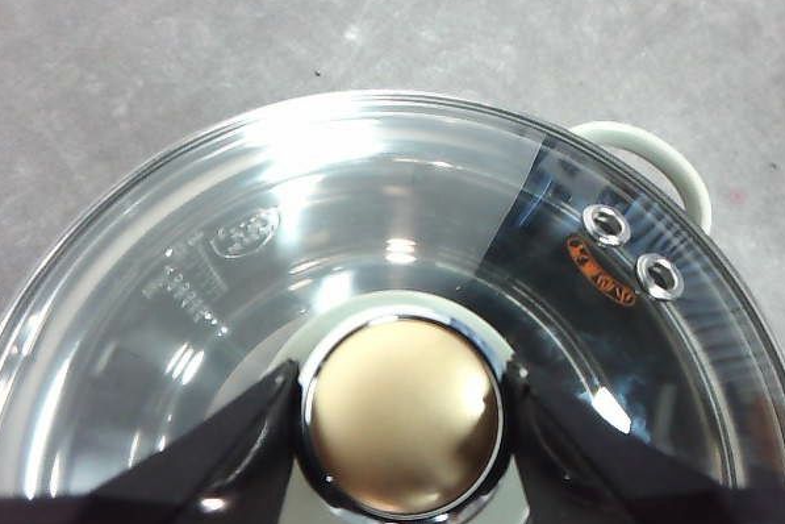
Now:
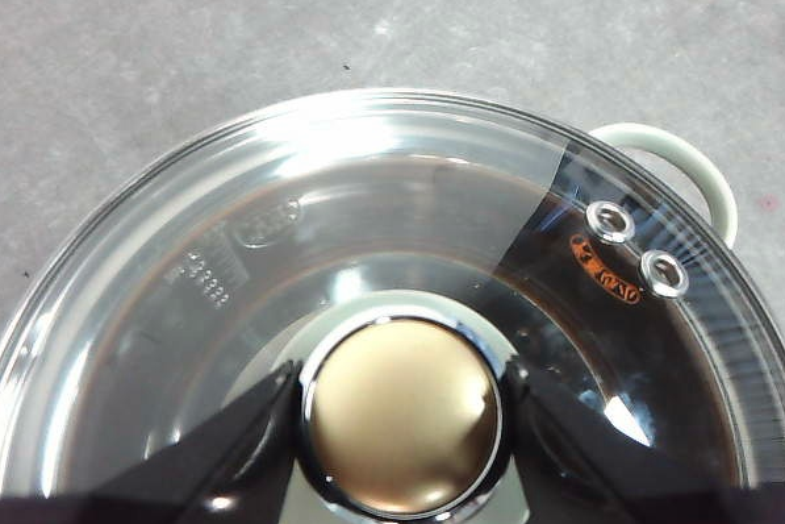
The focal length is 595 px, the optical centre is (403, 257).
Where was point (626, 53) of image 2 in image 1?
[594, 53]
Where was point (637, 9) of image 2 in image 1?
[602, 10]
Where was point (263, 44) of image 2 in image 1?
[232, 52]
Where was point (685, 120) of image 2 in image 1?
[654, 118]
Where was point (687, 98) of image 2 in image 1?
[654, 96]
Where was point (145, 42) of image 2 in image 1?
[109, 53]
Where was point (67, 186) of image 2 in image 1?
[34, 203]
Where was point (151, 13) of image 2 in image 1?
[115, 24]
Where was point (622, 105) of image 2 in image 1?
[592, 105]
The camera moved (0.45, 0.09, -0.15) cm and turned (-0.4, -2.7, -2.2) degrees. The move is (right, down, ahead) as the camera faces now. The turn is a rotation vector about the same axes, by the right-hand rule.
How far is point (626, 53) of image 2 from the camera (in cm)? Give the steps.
Same point in image 1: (594, 53)
Lens distortion: small
Without the rotation = (594, 53) rotated by (0.4, 2.7, 2.2) degrees = (634, 53)
Parallax in x = 634 - 626 = 8 px, too small to triangulate
Depth ≈ 40.6 cm
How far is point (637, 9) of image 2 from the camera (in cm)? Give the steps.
Same point in image 1: (602, 10)
Lens distortion: small
Without the rotation = (602, 10) rotated by (0.4, 2.7, 2.2) degrees = (644, 9)
Parallax in x = 644 - 637 = 7 px, too small to triangulate
Depth ≈ 42.0 cm
